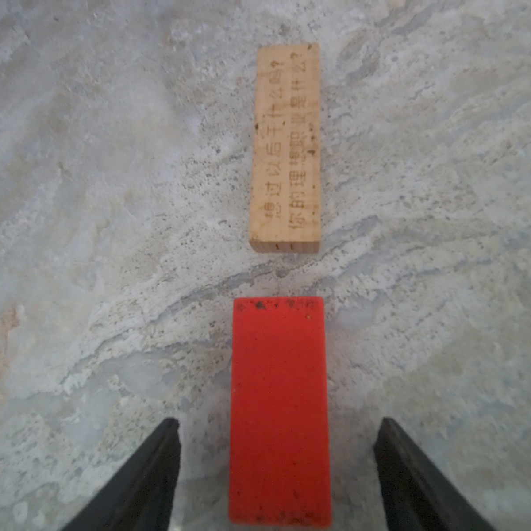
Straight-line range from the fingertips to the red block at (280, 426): 9 millimetres.
